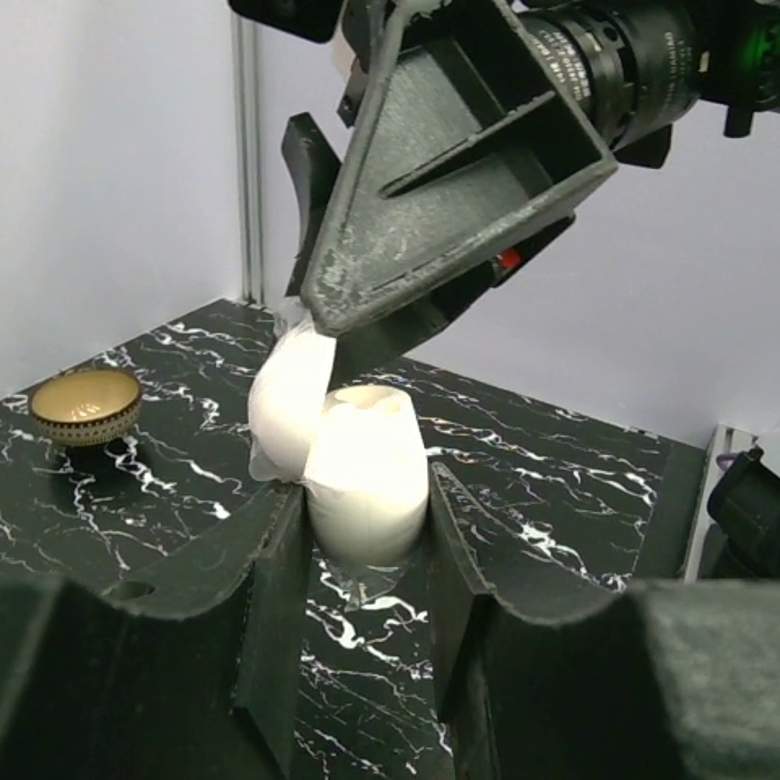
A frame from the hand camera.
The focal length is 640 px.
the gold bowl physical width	106 mm
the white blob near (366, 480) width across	24 mm
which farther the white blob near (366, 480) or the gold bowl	the gold bowl
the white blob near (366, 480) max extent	37 mm
